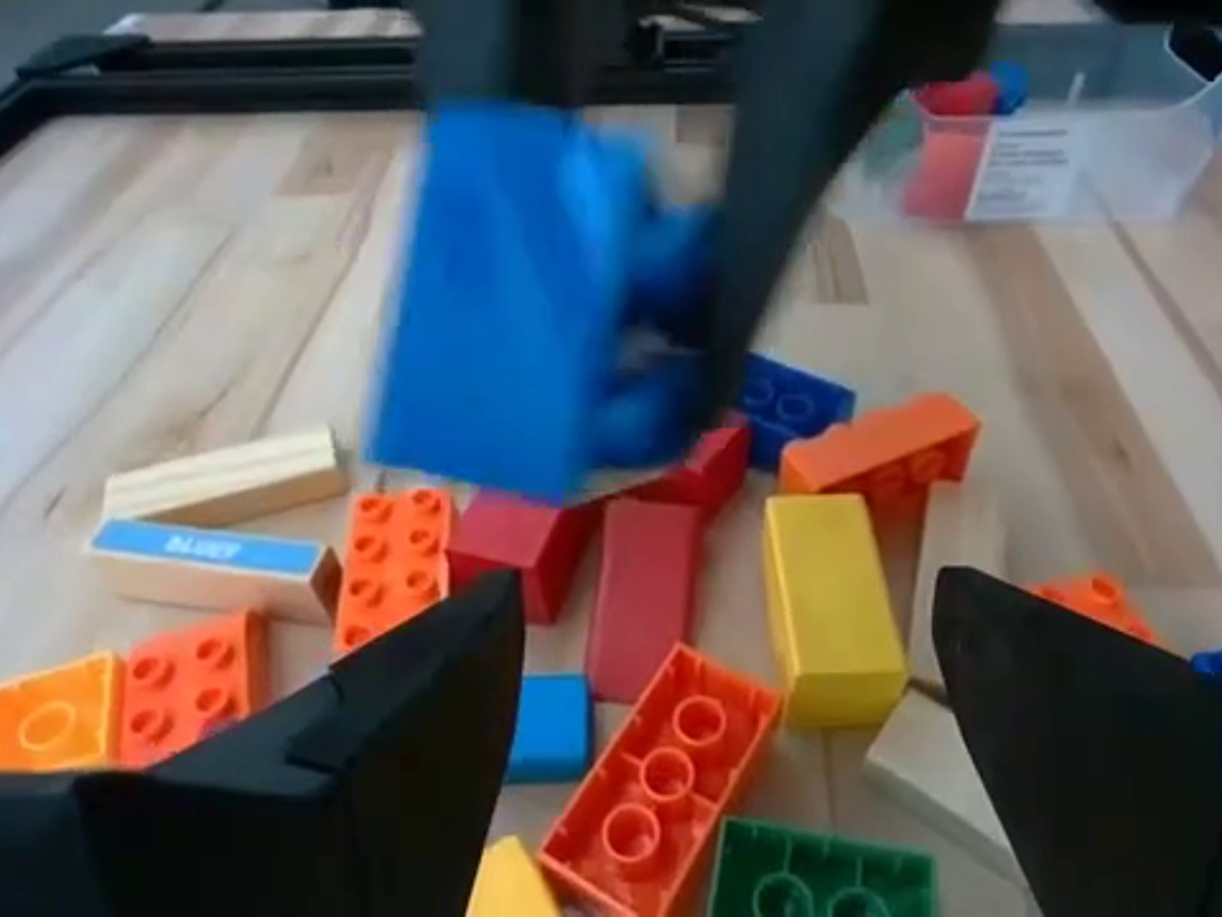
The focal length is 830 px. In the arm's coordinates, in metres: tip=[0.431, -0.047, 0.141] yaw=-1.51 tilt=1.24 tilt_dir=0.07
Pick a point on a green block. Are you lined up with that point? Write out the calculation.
Green block: pixel (793, 874)
Going straight down, the gripper lands at: (727, 609)
Offset right in the picture ≈ 0.019 m
Offset up in the picture ≈ 0.011 m, after correcting for the viewing angle (in raw pixels, the point is below the landing spot)
Picture right, in the arm's axes = (cos(yaw), sin(yaw)) = (cos(-1.51), sin(-1.51)) = (0.061, -0.998)
Picture up, in the arm's axes = (-sin(yaw), cos(yaw)) = (0.998, 0.061)
Move = offset right × picture right + offset up × picture up = 0.019 × (0.061, -0.998) + 0.011 × (0.998, 0.061) = (0.012, -0.018) m
Goal = tip + move = (0.431, -0.047) + (0.012, -0.018) = (0.443, -0.065) m
Distance to move = √(0.012² + (-0.018)²) = 0.022 m
Lined up (within 0.02 m)? 0.022 ≥ 0.02, so no
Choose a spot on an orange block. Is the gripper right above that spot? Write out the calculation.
Orange block: pixel (47, 714)
Going straight down, the gripper lands at: (727, 609)
Offset right in the picture ≈ -0.170 m
Offset up in the picture ≈ 0.050 m, after correcting for the viewing angle (in raw pixels, the point is below the landing spot)
Picture right, in the arm's axes = (cos(yaw), sin(yaw)) = (cos(-1.51), sin(-1.51)) = (0.061, -0.998)
Picture up, in the arm's axes = (-sin(yaw), cos(yaw)) = (0.998, 0.061)
Move = offset right × picture right + offset up × picture up = -0.170 × (0.061, -0.998) + 0.050 × (0.998, 0.061) = (0.040, 0.173) m
Goal = tip + move = (0.431, -0.047) + (0.040, 0.173) = (0.471, 0.126) m
Distance to move = √(0.040² + 0.173²) = 0.178 m
Lined up (within 0.02 m)? 0.178 ≥ 0.02, so no
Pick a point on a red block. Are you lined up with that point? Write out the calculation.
Red block: pixel (653, 531)
Going straight down, the gripper lands at: (727, 609)
Offset right in the picture ≈ -0.012 m
Offset up in the picture ≈ 0.109 m
Picture right, in the arm's axes = (cos(yaw), sin(yaw)) = (cos(-1.51), sin(-1.51)) = (0.061, -0.998)
Picture up, in the arm's axes = (-sin(yaw), cos(yaw)) = (0.998, 0.061)
Move = offset right × picture right + offset up × picture up = -0.012 × (0.061, -0.998) + 0.109 × (0.998, 0.061) = (0.108, 0.019) m
Goal = tip + move = (0.431, -0.047) + (0.108, 0.019) = (0.539, -0.028) m
Distance to move = √(0.108² + 0.019²) = 0.110 m
Lined up (within 0.02 m)? 0.110 ≥ 0.02, so no
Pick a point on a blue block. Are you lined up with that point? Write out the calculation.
Blue block: pixel (793, 403)
Going straight down, the gripper lands at: (727, 609)
Offset right in the picture ≈ 0.037 m
Offset up in the picture ≈ 0.166 m
Picture right, in the arm's axes = (cos(yaw), sin(yaw)) = (cos(-1.51), sin(-1.51)) = (0.061, -0.998)
Picture up, in the arm's axes = (-sin(yaw), cos(yaw)) = (0.998, 0.061)
Move = offset right × picture right + offset up × picture up = 0.037 × (0.061, -0.998) + 0.166 × (0.998, 0.061) = (0.168, -0.027) m
Goal = tip + move = (0.431, -0.047) + (0.168, -0.027) = (0.599, -0.074) m
Distance to move = √(0.168² + (-0.027)²) = 0.170 m
Lined up (within 0.02 m)? 0.170 ≥ 0.02, so no
